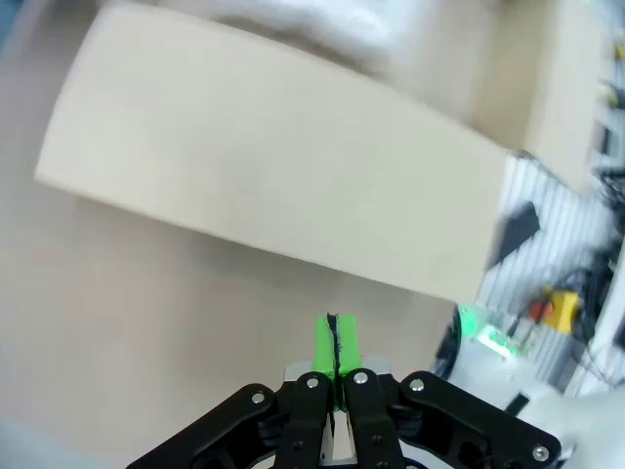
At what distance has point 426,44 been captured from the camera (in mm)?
327

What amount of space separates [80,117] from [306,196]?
15.9 cm

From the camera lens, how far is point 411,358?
0.382 m

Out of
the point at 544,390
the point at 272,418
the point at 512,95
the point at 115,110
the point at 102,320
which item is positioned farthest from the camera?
the point at 544,390

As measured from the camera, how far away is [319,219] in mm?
221

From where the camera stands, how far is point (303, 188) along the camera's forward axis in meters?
0.218

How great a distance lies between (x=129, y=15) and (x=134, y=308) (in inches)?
10.34

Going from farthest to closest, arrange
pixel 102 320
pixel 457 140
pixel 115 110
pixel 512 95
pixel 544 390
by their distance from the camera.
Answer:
1. pixel 544 390
2. pixel 102 320
3. pixel 512 95
4. pixel 457 140
5. pixel 115 110

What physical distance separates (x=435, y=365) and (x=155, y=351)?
0.414 m

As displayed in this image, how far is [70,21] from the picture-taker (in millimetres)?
258

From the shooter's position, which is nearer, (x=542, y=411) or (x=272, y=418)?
(x=272, y=418)

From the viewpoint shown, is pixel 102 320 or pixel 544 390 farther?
pixel 544 390

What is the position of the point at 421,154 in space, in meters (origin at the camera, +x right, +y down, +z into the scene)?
(0.078, -0.058, 0.235)

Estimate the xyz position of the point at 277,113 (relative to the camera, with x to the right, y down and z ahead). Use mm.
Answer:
(-20, -78, 213)

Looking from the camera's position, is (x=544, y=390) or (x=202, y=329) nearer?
(x=202, y=329)

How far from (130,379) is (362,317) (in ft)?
0.851

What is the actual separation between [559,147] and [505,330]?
0.395 m

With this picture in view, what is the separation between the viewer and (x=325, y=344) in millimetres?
129

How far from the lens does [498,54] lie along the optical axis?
0.311 m

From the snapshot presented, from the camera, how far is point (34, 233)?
11.22 inches

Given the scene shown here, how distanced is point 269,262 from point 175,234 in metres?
0.093

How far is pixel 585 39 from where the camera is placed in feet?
0.842

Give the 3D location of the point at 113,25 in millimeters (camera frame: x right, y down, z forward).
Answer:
(-135, -146, 186)
